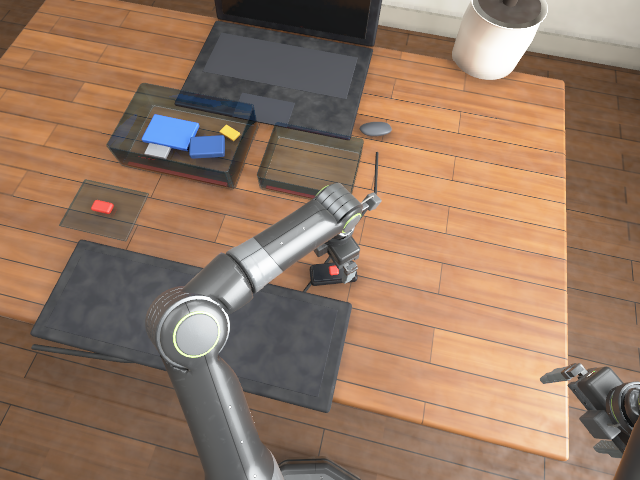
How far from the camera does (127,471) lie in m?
1.446

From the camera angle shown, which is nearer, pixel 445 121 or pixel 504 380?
pixel 504 380

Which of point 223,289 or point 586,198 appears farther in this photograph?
point 586,198

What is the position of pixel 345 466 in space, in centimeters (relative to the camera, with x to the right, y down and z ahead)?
(9.4, 83.5, 146.0)

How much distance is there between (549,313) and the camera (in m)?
0.911

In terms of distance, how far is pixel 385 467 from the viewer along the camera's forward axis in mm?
1460

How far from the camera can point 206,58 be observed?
1207 mm

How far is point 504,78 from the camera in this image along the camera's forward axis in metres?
1.200

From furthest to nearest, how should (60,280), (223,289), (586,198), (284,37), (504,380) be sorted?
(586,198) > (284,37) > (60,280) > (504,380) > (223,289)

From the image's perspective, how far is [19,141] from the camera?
1.088m

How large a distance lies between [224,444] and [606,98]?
2.603 meters

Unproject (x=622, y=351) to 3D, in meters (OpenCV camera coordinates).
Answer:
(1.251, 0.461, 1.637)

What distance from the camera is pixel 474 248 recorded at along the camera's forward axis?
3.195 feet

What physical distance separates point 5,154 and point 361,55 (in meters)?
1.045

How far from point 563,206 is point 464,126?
33.7 centimetres

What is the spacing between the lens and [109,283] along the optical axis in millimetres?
912

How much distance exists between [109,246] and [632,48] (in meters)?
2.752

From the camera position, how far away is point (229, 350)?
0.854 meters

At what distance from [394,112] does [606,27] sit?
5.961 feet

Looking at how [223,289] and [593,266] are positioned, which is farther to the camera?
[593,266]

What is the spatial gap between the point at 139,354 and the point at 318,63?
0.938 meters

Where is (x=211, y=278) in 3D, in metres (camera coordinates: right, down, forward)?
(-0.143, 0.051, 0.520)

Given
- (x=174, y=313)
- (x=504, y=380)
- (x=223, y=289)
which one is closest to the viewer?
(x=174, y=313)
